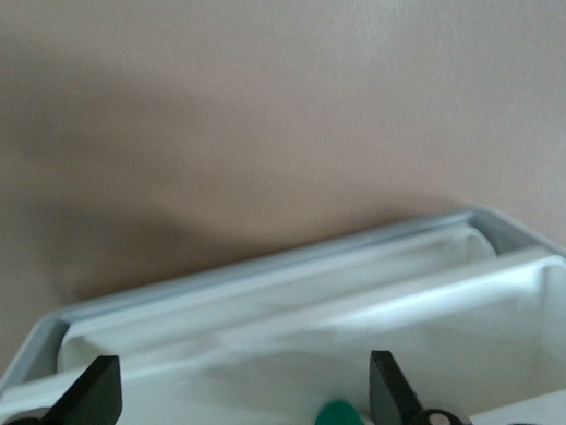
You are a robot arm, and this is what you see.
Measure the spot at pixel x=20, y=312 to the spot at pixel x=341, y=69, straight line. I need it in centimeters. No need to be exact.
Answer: About 24 cm
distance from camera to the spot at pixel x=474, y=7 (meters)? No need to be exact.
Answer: About 0.22 m
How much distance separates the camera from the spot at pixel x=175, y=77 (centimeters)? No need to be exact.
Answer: About 22 cm
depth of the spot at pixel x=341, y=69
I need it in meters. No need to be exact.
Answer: About 0.23 m
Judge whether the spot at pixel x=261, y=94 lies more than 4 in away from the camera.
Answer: Yes
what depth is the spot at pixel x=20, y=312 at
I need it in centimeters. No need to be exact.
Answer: About 26 cm
